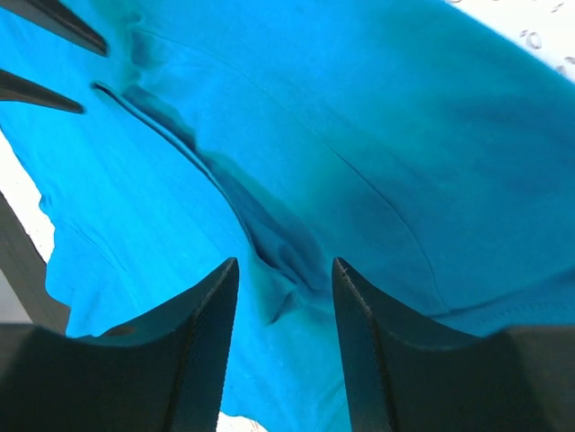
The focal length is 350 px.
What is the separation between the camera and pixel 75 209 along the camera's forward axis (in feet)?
0.995

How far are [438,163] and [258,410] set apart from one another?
204 mm

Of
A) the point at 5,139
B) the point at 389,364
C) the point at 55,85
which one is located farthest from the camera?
the point at 5,139

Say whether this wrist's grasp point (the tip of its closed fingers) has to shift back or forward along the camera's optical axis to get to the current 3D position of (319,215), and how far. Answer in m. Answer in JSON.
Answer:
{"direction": "forward", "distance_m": 0.022}

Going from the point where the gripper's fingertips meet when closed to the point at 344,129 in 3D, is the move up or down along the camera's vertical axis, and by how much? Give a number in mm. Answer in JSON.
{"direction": "up", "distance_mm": 58}

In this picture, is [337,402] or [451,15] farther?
[337,402]

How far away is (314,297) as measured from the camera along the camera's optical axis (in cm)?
18.9

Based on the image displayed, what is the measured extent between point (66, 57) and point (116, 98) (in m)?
0.061

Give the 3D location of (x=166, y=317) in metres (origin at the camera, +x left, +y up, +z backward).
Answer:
(0.029, -0.024, -0.085)

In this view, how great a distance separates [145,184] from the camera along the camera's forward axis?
0.795 ft

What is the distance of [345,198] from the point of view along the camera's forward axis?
0.162m

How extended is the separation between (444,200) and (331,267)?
0.065m

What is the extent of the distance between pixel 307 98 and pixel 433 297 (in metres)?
0.101

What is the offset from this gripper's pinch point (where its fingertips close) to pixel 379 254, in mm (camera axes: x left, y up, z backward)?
(-43, 4, -10)

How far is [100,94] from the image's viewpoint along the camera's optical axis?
24.3 centimetres

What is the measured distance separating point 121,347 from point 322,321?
0.153 meters

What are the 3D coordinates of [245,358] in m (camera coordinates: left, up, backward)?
(0.028, -0.093, -0.235)

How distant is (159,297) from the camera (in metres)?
0.272

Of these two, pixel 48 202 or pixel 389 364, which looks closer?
pixel 389 364

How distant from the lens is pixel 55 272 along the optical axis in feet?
1.112

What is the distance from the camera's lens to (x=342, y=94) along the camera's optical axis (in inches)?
5.76

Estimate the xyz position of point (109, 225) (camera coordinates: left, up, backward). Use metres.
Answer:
(0.144, -0.004, -0.284)

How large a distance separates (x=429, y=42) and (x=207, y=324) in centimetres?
12.0

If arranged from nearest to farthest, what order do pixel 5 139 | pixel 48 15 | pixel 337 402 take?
pixel 48 15, pixel 337 402, pixel 5 139

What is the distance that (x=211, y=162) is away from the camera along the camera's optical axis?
200 mm

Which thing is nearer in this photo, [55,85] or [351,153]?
[351,153]

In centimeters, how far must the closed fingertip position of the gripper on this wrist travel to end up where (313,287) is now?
4.4
